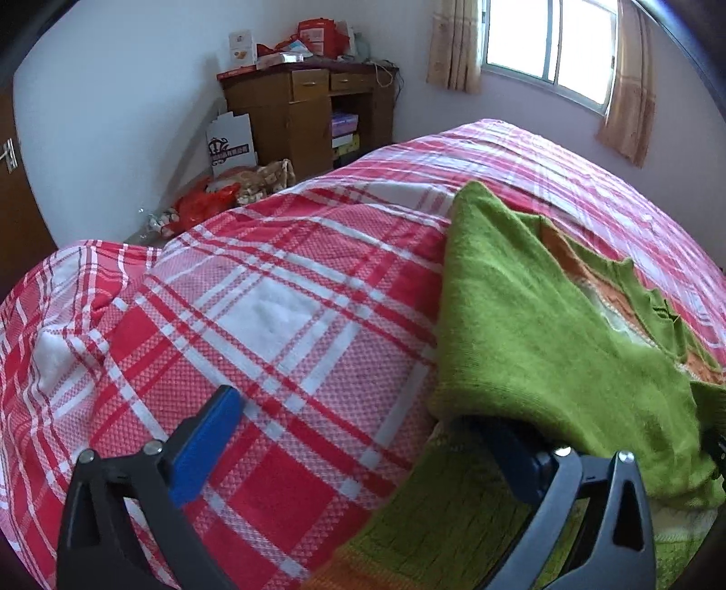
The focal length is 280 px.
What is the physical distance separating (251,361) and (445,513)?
0.10 meters

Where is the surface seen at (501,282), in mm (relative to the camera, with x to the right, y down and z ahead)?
(63, -11, 107)

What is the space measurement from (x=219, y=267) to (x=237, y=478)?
127 millimetres

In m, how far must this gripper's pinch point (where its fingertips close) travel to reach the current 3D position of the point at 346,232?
0.10

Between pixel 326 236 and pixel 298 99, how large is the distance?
1.33m

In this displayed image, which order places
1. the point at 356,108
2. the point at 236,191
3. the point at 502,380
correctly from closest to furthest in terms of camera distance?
the point at 502,380, the point at 236,191, the point at 356,108

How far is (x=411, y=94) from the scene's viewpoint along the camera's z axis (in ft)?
5.24

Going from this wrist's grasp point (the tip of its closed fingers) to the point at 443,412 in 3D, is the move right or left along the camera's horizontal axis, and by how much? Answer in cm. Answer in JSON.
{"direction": "right", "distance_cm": 2.9}

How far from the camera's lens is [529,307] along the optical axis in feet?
0.34

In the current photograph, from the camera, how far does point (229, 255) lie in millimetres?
173

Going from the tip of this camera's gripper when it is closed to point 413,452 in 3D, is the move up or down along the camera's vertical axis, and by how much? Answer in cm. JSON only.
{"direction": "down", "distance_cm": 2.0}

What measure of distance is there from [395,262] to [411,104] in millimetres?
2174

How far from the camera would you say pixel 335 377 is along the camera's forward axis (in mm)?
115

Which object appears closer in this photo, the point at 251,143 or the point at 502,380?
the point at 502,380

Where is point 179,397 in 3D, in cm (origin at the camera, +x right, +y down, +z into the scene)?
(-8.0, 4.0, 10.4)

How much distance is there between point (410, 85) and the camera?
60.89 inches

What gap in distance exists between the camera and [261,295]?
0.478ft

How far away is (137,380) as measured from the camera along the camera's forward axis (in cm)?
10.5

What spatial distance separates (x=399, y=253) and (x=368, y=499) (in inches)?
5.30

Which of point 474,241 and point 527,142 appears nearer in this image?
point 474,241

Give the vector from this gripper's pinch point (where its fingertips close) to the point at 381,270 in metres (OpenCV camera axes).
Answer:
(0.016, -0.057, 0.027)

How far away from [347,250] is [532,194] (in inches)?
10.31

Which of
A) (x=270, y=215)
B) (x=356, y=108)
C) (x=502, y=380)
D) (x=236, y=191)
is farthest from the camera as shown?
(x=356, y=108)

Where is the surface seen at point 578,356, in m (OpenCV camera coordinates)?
(0.104, 0.022, 0.096)

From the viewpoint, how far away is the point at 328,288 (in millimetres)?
148

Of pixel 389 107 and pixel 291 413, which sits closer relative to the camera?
pixel 291 413

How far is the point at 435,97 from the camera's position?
153.0 centimetres
